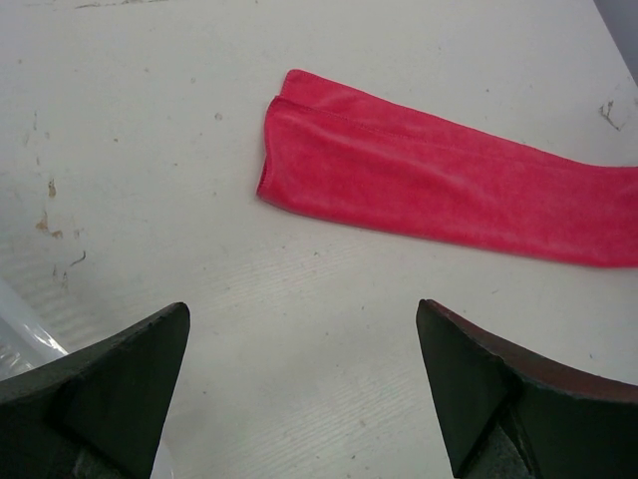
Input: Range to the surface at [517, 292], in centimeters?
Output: 43.9 cm
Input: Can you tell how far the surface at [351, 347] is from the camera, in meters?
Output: 0.371 m
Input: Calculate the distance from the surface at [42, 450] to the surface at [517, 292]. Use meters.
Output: 0.458 m
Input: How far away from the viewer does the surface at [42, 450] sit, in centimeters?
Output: 6.9 cm
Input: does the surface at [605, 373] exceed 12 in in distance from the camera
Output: Yep
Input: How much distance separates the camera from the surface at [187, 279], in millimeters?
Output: 345 mm
